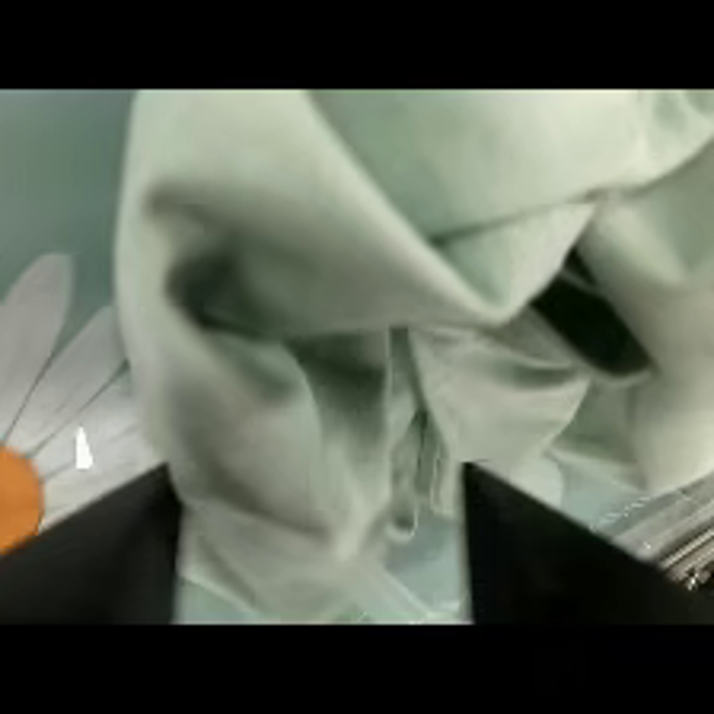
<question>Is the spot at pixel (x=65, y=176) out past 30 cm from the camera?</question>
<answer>No</answer>
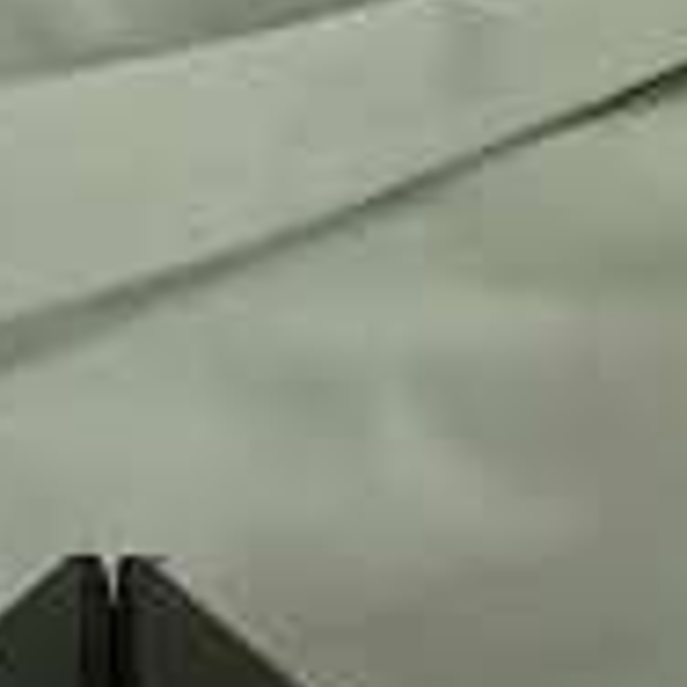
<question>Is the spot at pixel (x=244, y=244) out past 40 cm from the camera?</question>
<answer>No</answer>
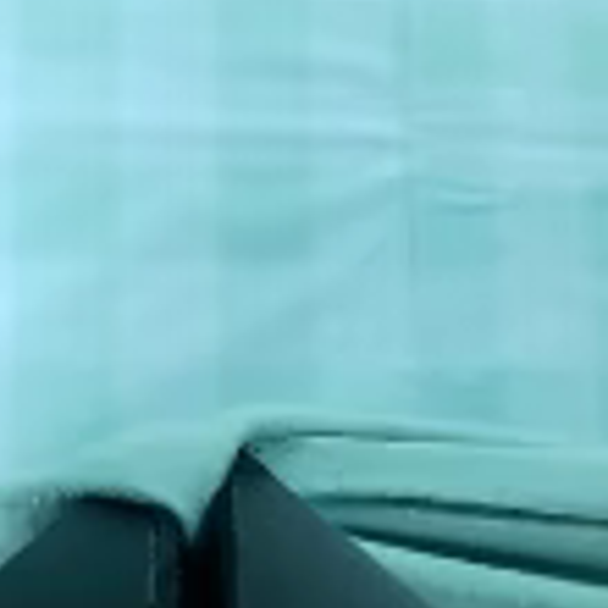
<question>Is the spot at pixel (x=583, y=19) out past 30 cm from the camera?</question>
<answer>Yes</answer>
